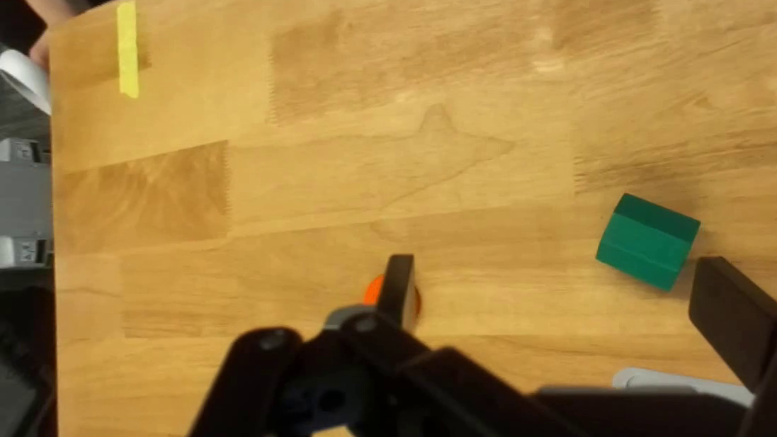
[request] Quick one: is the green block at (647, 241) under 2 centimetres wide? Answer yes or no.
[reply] no
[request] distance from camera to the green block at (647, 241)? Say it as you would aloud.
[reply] twenty-four centimetres
